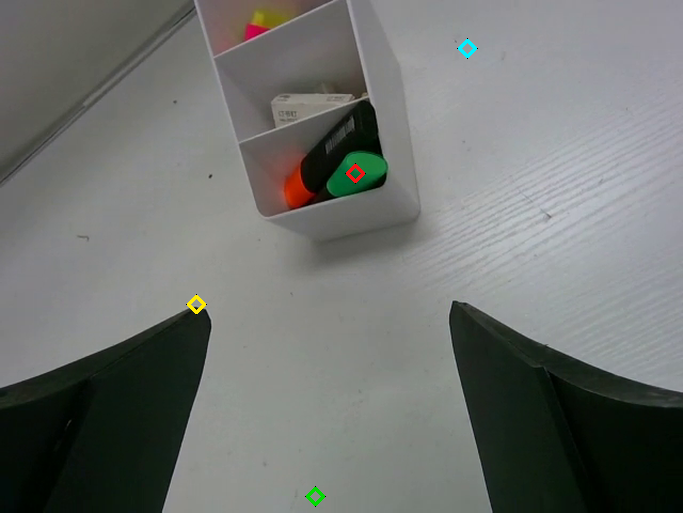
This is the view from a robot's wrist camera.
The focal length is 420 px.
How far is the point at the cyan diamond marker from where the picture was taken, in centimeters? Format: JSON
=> {"estimate_cm": 31.8}
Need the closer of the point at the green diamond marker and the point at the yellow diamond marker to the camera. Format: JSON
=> {"estimate": "point at the green diamond marker"}
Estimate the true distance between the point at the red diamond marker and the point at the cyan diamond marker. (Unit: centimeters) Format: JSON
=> {"estimate_cm": 16.4}
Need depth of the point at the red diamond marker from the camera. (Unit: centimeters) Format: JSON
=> {"estimate_cm": 23.7}
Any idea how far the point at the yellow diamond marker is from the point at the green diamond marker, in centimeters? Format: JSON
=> {"estimate_cm": 18.9}
